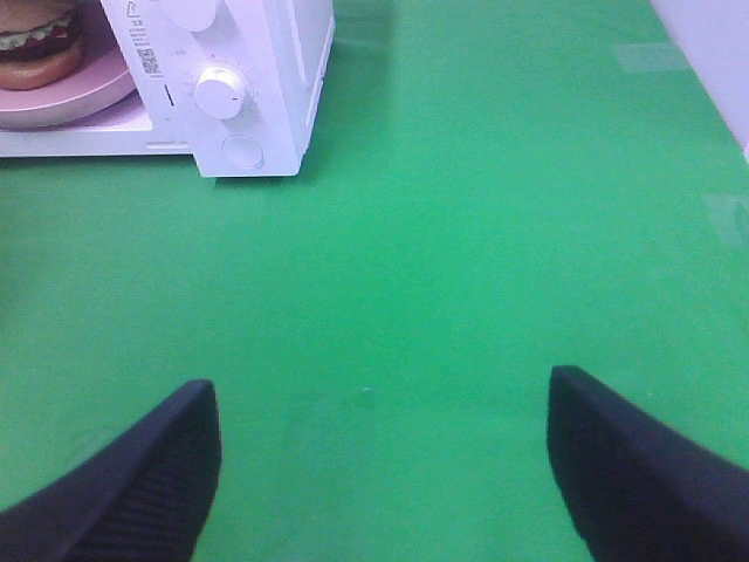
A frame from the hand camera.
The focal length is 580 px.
Width across one of the control knobs, please. Measure in millimetres.
=> The width of one of the control knobs is 36 millimeters.
For the control knobs and the burger, whose distance to the camera is larger?
=> Of the control knobs and the burger, the camera is farther from the burger.
